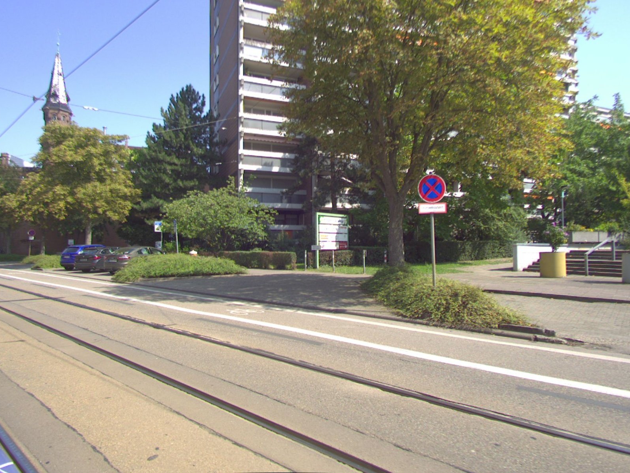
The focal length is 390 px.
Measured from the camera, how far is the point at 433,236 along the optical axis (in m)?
22.5

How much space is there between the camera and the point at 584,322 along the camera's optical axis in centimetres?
842

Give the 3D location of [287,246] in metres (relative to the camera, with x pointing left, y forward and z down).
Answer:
(1.88, 25.90, 0.65)

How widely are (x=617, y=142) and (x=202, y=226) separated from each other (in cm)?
3444

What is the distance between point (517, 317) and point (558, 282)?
30.6 ft

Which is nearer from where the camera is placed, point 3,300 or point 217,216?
point 3,300

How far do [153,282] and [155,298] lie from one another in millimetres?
4398

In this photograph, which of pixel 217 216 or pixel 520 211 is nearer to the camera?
pixel 217 216

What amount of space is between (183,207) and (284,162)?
9206mm

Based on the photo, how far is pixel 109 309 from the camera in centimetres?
1043

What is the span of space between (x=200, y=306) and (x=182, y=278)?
22.1 feet

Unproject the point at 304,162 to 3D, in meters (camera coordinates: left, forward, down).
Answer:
(0.91, 31.56, -5.73)

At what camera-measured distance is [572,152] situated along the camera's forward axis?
11.8 meters

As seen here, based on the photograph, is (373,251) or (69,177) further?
(69,177)

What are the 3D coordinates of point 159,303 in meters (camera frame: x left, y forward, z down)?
(4.78, 11.69, 1.98)

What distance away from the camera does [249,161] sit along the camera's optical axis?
29630 millimetres

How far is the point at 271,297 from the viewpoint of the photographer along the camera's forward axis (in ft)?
41.7

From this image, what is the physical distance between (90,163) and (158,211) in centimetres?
588

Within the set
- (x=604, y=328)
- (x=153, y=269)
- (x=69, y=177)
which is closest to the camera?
(x=604, y=328)

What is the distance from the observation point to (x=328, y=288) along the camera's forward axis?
14.2 metres

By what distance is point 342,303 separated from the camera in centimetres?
1102

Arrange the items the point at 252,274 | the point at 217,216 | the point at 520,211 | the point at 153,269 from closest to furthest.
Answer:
the point at 153,269
the point at 252,274
the point at 217,216
the point at 520,211

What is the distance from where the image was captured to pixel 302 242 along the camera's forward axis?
31.2 meters
